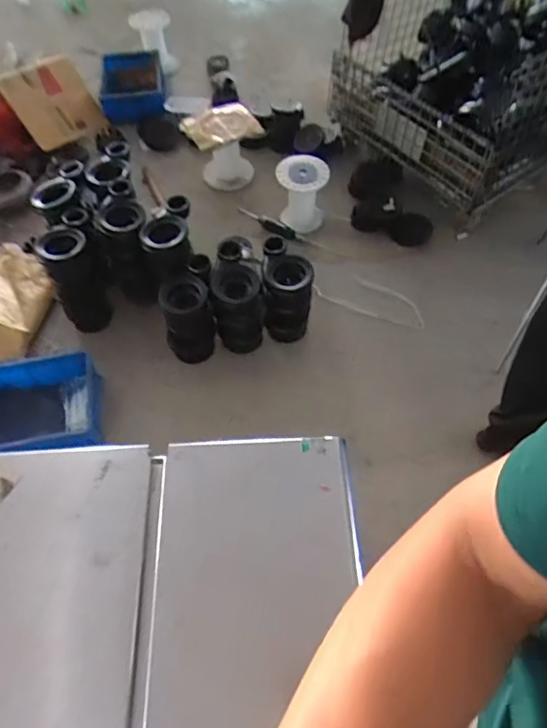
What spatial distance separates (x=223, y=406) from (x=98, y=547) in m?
0.886

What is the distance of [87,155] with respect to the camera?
2113 millimetres

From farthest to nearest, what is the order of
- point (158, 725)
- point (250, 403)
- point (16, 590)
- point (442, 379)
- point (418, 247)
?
point (418, 247) → point (442, 379) → point (250, 403) → point (16, 590) → point (158, 725)

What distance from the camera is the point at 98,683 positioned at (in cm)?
62.6

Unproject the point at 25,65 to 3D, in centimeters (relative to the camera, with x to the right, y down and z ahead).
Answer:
(-99.9, -120.2, 212.6)

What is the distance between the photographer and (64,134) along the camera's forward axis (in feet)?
6.986

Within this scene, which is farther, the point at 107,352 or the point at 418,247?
the point at 418,247

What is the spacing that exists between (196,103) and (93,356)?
1.195 meters

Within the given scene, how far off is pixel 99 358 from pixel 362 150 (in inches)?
60.91

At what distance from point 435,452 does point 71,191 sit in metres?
1.352

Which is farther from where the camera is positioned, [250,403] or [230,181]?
[230,181]

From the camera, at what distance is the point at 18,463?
74.3 centimetres

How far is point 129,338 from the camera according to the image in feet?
5.715

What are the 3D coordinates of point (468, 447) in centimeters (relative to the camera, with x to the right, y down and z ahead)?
(57.8, 24.8, 156.2)

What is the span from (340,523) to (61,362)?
1165 millimetres

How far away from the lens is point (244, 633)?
66.4 centimetres

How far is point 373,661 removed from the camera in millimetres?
293

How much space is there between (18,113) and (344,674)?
2372mm

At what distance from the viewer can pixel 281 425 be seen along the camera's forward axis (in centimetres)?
156.4

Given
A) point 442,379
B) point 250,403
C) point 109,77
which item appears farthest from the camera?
point 109,77

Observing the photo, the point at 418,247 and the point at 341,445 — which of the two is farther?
the point at 418,247

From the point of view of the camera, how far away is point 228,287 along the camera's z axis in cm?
156.9

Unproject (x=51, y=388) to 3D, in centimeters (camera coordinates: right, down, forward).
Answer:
(-67.2, 7.5, 159.9)
